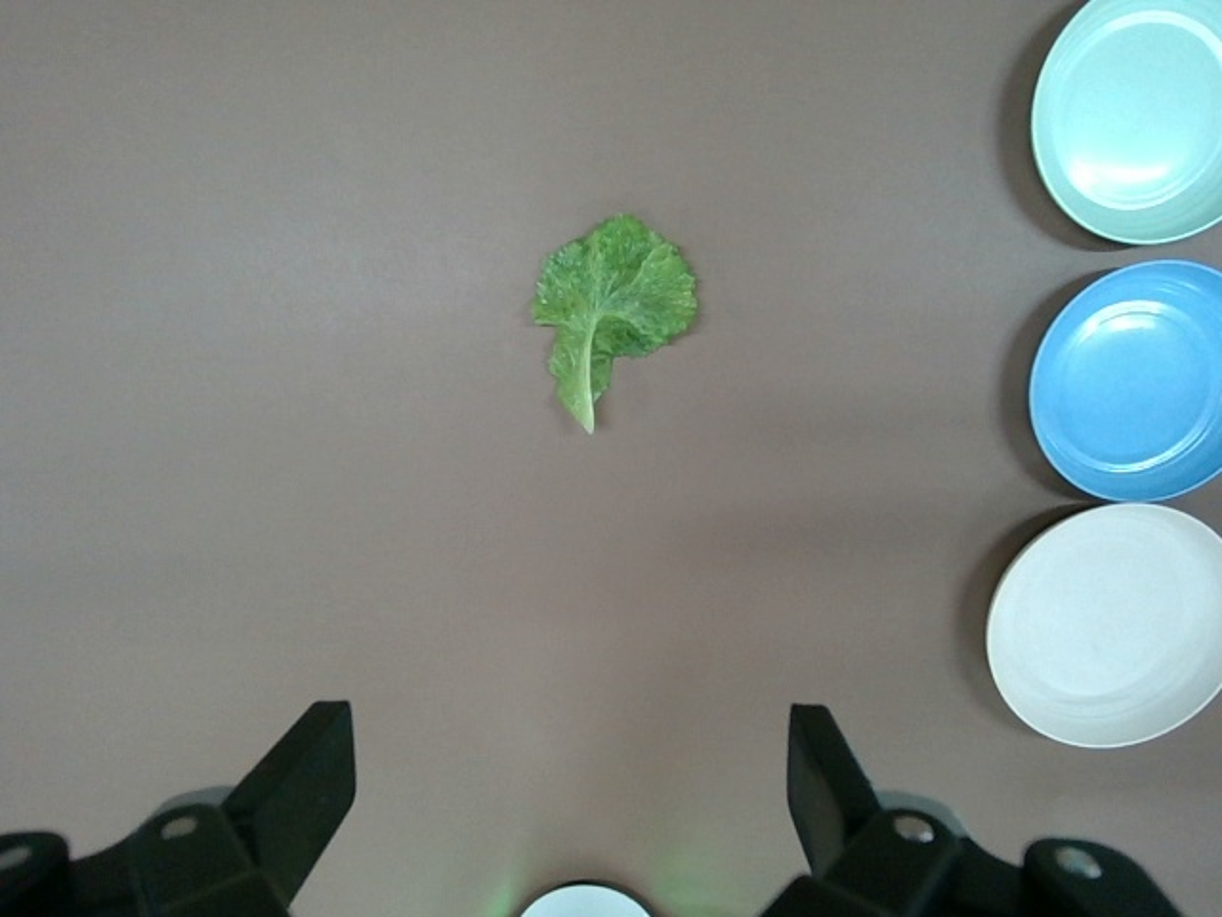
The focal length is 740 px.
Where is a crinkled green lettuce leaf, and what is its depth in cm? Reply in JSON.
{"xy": [611, 306], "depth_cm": 59.7}
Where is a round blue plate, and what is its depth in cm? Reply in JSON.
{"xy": [1131, 383], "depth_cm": 61.7}
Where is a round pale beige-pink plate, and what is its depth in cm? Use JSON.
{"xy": [1104, 623], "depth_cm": 65.4}
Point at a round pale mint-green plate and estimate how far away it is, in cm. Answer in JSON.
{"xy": [1133, 115], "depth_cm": 57.3}
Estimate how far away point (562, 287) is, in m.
0.603
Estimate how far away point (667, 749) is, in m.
0.681
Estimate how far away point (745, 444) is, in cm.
63.1
